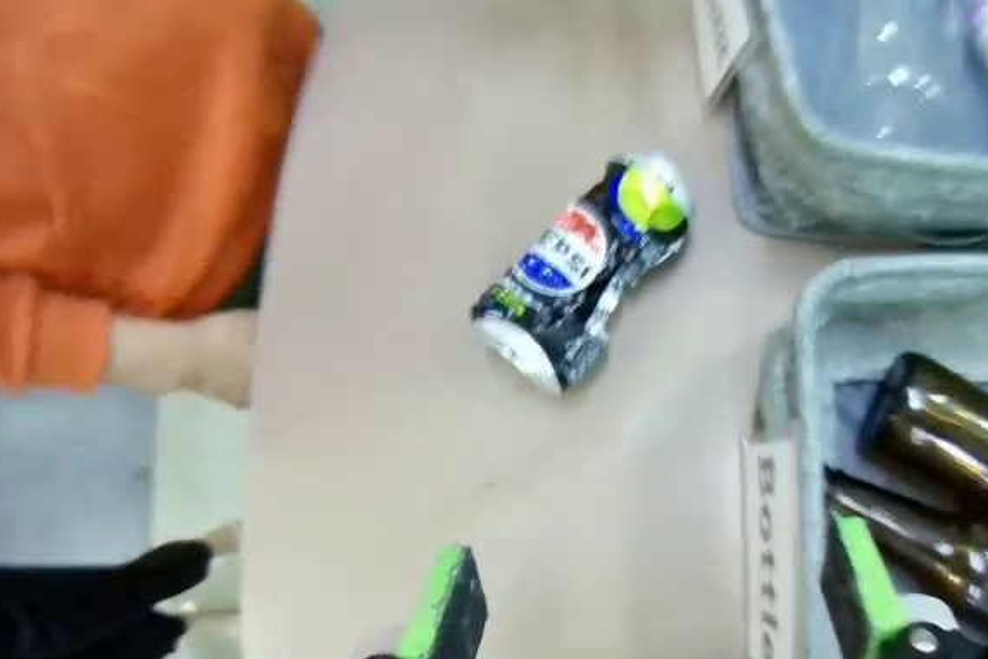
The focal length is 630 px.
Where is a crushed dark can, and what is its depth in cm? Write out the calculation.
Pixel: (545, 316)
Opposite edges: (510, 361), (682, 182)
Span in pixels = sqrt((682 - 510)^2 + (361 - 182)^2) = 248 px
Physical span ≈ 12.6 cm
Depth = focal length * physical span / span in pixels = 630 * 12.6 / 248 = 32.0 cm
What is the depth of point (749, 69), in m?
0.286
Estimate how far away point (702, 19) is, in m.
0.354
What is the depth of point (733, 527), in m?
0.310
